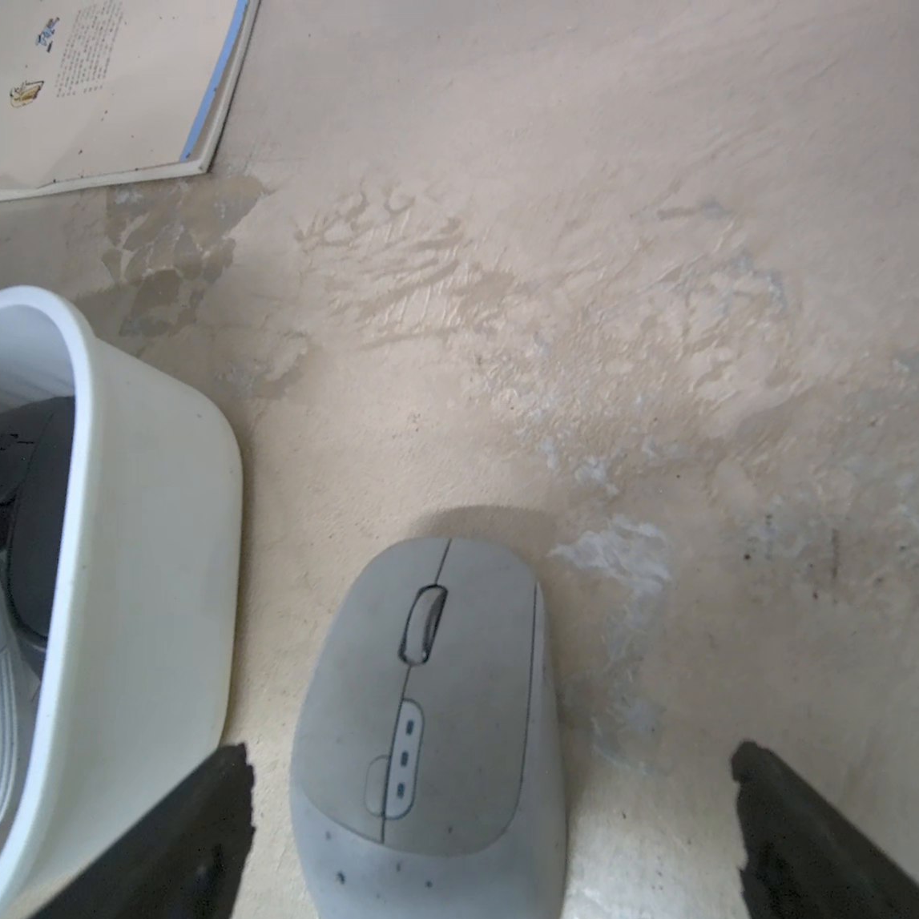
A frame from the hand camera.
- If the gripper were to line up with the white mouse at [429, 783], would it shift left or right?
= left
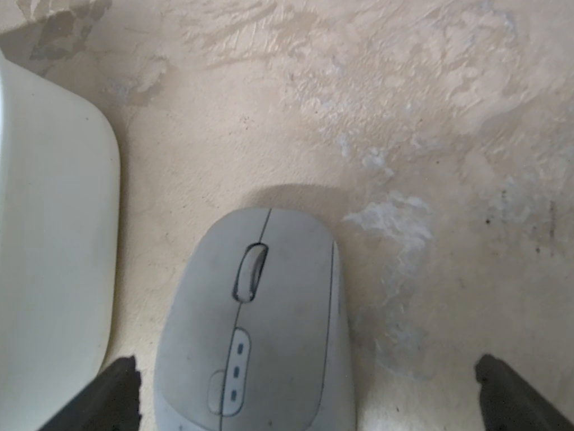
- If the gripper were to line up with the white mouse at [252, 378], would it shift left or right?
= left
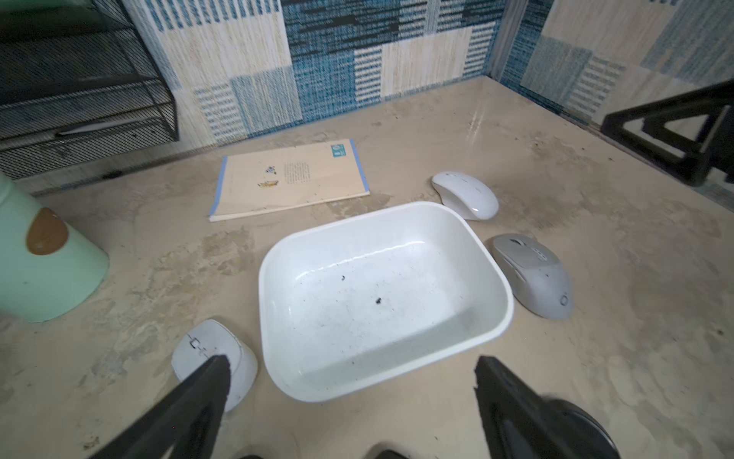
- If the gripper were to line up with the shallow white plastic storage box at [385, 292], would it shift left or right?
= right
